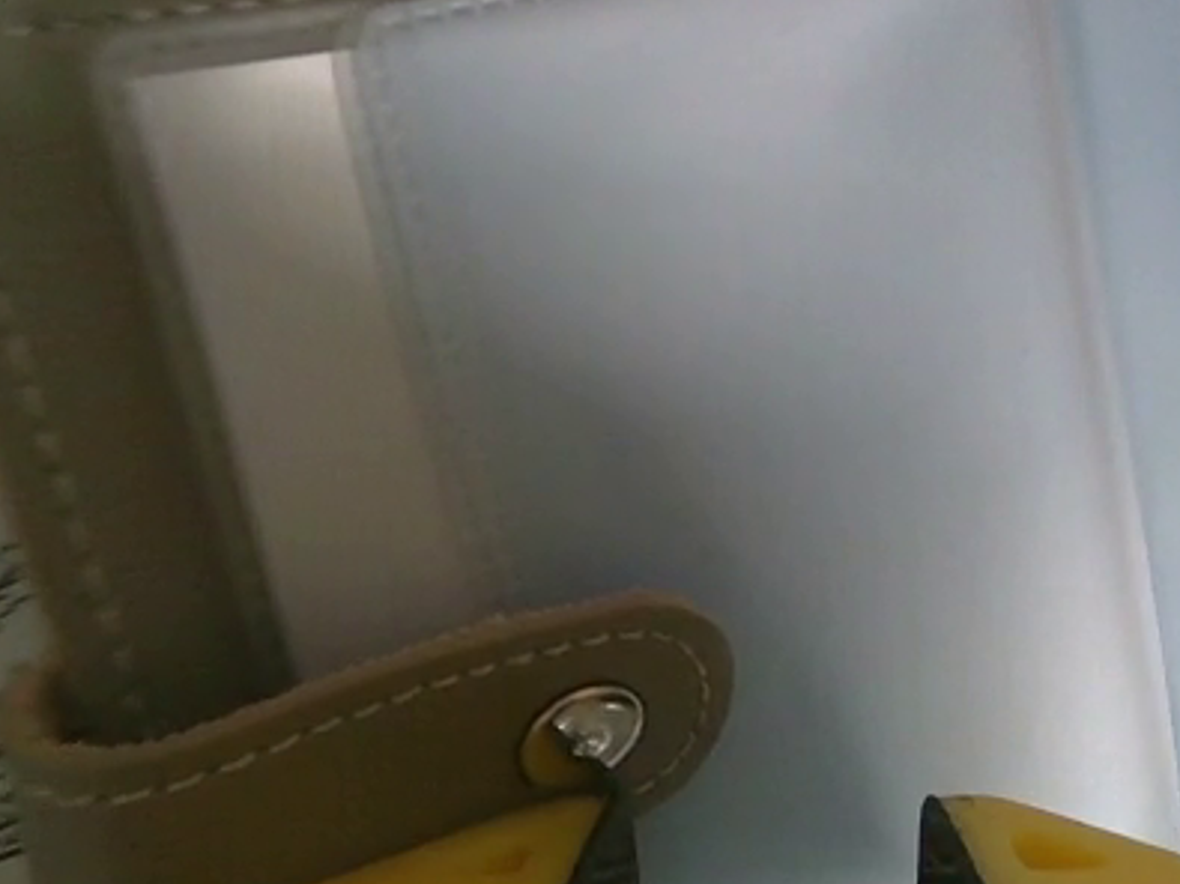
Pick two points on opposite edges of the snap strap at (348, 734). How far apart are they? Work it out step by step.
Real span ≈ 4.5 cm
Edge pixels: (25, 829), (714, 628)
Span in the image = √((714 - 25)² + (829 - 628)²) = 718 px
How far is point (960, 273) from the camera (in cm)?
9.6
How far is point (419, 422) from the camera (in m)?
0.08
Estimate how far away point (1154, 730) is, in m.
0.11
